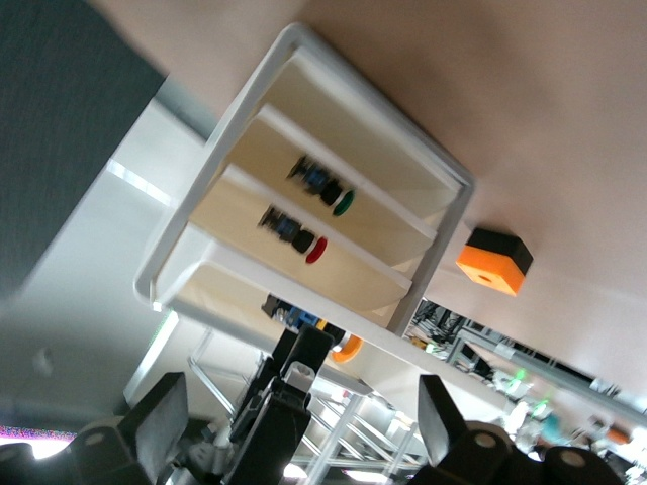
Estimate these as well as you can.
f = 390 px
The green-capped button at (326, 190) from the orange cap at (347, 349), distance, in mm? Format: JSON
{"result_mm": 210}

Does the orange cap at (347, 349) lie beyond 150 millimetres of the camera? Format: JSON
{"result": true}

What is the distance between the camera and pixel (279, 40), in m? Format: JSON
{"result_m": 0.361}

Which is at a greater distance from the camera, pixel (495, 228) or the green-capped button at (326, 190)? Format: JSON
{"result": "pixel (495, 228)"}

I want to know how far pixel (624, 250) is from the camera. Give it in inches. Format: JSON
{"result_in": 17.1}

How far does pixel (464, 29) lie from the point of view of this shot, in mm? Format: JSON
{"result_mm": 282}

